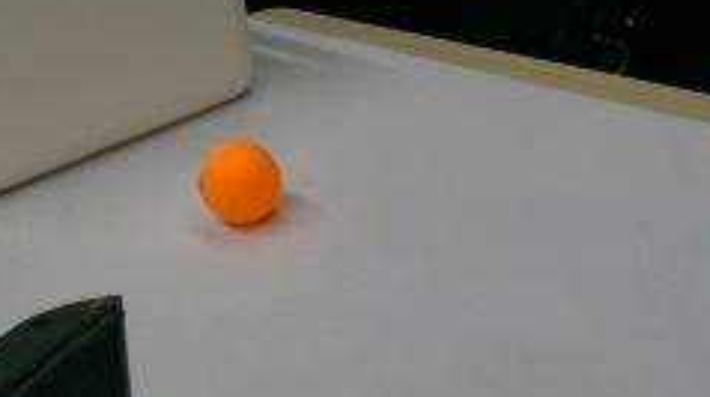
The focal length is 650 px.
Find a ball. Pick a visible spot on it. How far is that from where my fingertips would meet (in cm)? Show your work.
Where the fingertips would meet: pixel (428, 306), depth ~ 11.2 cm
Ball: pixel (240, 183), depth ~ 30.6 cm
Forward = object depth - fingertip depth = 30.6 - 11.2 = 19.4 cm
Right of the fingertips ~ -7.4 cm
Down from the fingertips ~ -4.7 cm
Straight-line distance = sqrt(forward**2 + right**2 + down**2) = sqrt(19.4**2 + (-7.4)**2 + (-4.7)**2) = 21.3 cm
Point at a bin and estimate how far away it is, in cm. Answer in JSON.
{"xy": [1, 46], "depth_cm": 34.0}
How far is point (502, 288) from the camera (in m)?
0.266
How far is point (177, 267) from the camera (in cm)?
30.1
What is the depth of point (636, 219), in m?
0.296
